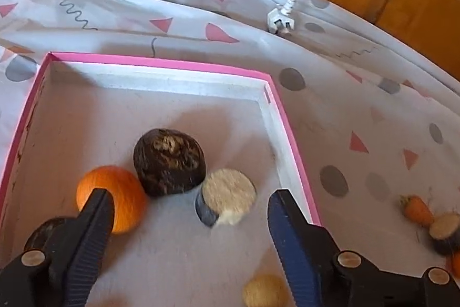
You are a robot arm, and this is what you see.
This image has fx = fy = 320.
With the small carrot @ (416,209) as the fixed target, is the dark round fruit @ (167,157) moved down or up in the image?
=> down
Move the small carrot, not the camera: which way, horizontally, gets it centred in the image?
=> left
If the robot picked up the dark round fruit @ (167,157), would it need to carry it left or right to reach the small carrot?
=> right
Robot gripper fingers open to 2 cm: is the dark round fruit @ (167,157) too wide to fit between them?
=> yep
